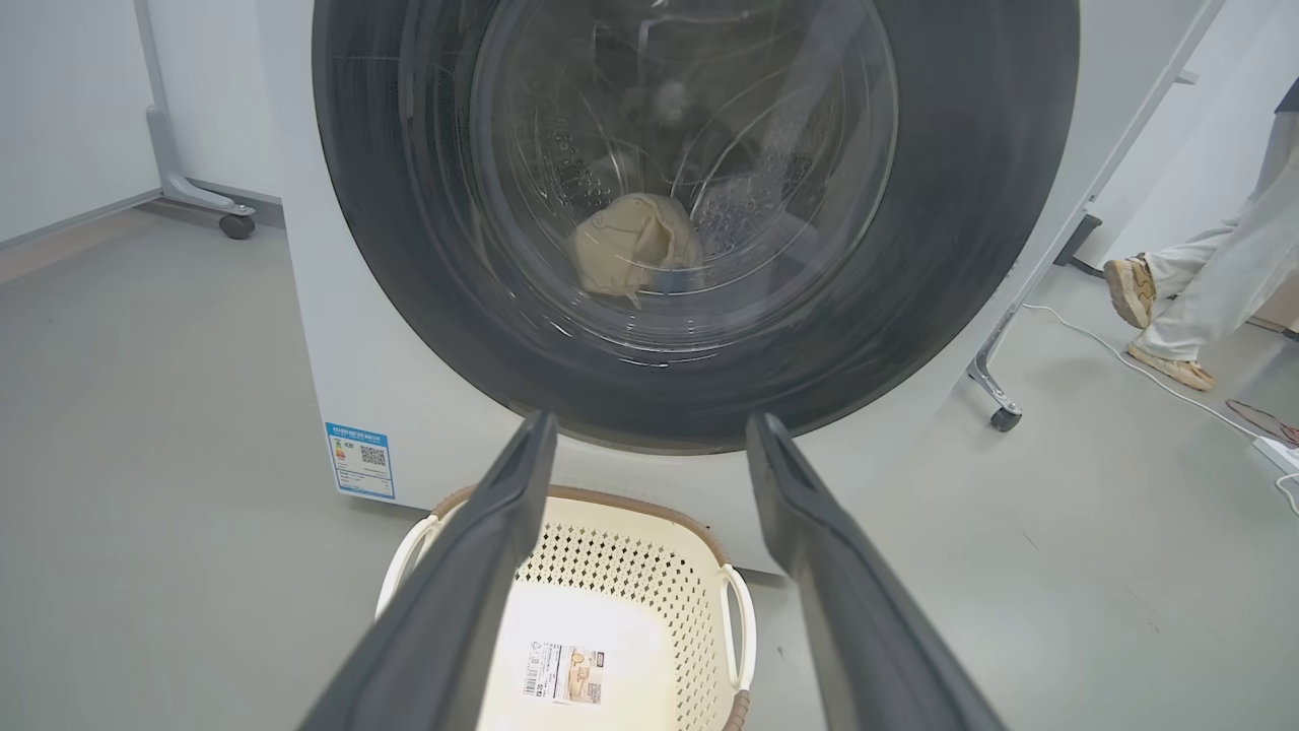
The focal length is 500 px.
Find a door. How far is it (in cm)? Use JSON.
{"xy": [964, 255], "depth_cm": 33.5}
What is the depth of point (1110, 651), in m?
0.664
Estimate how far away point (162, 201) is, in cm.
110.2
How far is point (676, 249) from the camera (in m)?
0.470
